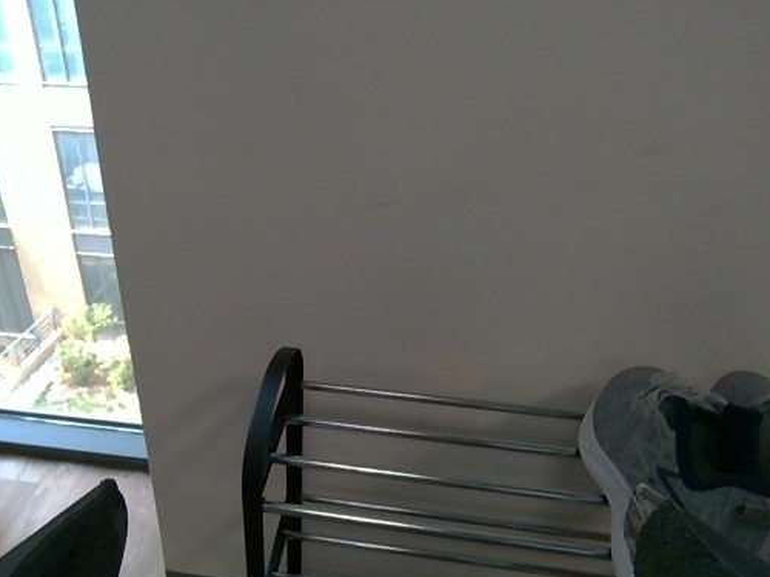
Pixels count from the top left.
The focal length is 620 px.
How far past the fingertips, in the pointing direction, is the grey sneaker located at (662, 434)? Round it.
11 inches

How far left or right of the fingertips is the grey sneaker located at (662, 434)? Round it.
9 inches right

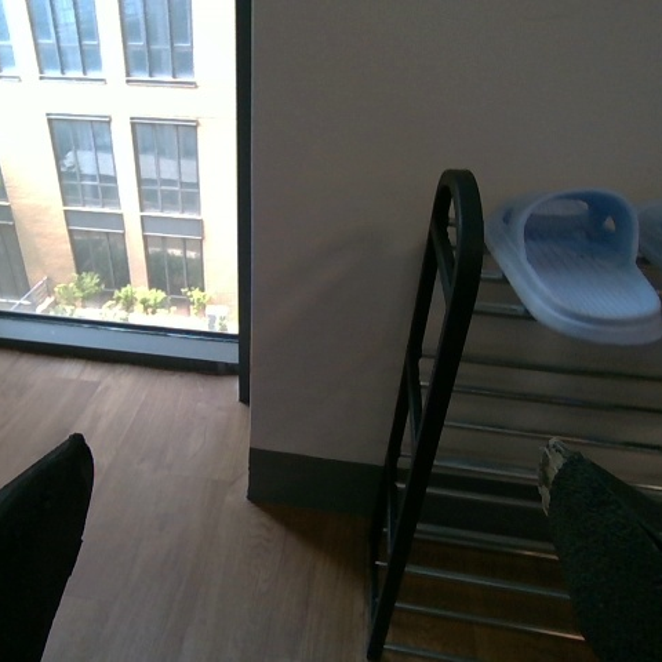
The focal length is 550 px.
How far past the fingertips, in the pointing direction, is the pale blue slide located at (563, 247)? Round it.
13 inches

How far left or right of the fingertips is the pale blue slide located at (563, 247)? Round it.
9 inches right

